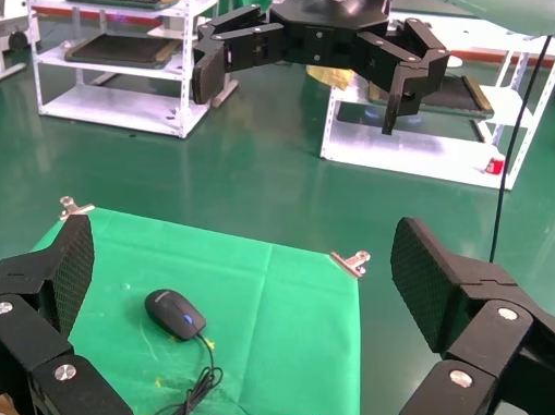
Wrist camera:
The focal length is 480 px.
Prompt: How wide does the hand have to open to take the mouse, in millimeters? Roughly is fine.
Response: roughly 52 millimeters

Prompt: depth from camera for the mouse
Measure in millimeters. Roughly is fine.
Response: roughly 692 millimeters

